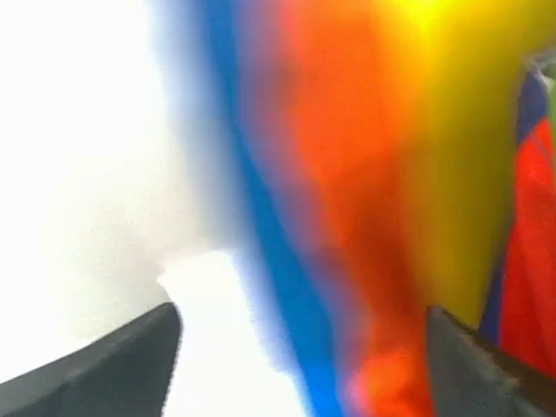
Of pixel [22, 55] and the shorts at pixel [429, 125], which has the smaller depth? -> pixel [22, 55]
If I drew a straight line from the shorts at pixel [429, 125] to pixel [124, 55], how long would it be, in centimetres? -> 8.0 centimetres
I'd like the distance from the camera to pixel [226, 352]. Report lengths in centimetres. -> 16.5 centimetres or so.
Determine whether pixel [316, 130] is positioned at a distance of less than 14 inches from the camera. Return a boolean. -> true
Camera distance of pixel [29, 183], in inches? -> Around 4.9 inches.
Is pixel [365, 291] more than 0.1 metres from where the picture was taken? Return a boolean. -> true
